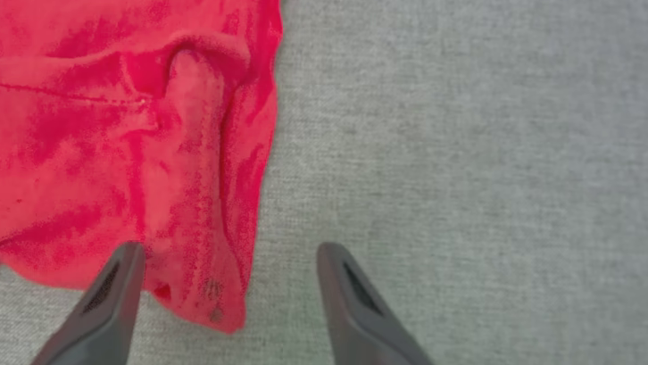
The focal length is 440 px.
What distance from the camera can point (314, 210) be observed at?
0.458ft

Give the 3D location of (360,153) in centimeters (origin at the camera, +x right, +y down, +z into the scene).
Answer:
(1.1, -0.9, 14.7)

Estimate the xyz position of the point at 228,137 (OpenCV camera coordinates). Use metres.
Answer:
(-0.029, -0.014, 0.134)

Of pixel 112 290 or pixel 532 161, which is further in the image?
pixel 532 161

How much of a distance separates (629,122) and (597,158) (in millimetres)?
18

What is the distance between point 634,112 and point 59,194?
0.616ft

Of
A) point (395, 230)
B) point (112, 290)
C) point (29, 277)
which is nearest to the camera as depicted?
point (112, 290)

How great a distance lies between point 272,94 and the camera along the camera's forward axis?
14.2 cm

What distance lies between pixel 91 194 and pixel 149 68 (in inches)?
1.66

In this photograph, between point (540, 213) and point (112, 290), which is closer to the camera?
point (112, 290)

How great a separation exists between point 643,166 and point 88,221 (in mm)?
178

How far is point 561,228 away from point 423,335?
2.21 inches

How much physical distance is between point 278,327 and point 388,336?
5.7 centimetres

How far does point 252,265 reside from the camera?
0.132m

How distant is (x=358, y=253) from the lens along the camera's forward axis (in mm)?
140

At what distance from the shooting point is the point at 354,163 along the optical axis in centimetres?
14.6

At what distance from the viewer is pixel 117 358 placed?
0.077m

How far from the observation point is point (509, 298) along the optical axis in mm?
147

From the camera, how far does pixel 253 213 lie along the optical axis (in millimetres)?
132

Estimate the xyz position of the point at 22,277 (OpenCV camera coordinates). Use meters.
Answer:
(-0.088, 0.027, 0.112)

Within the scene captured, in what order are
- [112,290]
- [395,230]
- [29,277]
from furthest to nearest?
[395,230], [29,277], [112,290]

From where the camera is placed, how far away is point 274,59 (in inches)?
5.87
